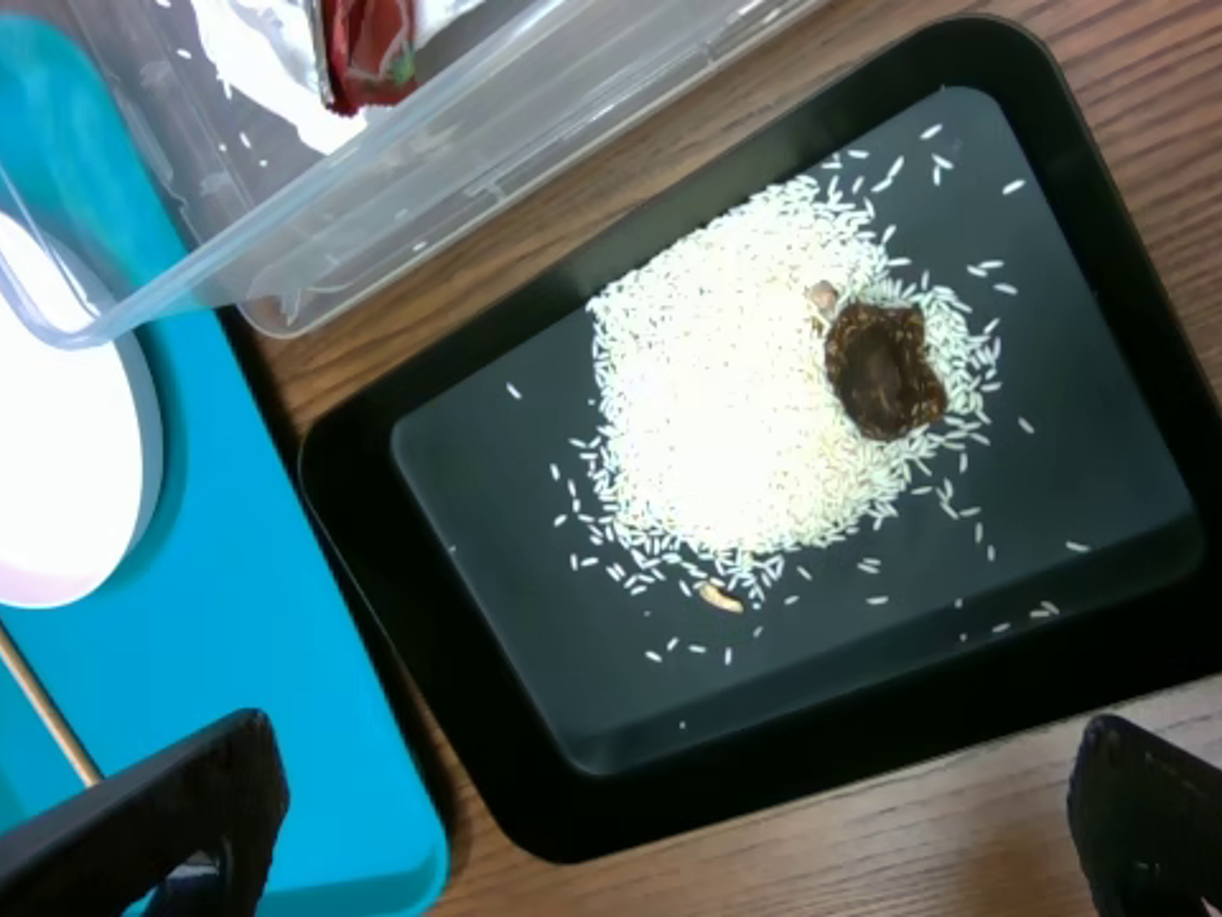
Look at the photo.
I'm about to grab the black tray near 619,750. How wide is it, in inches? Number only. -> 10.9
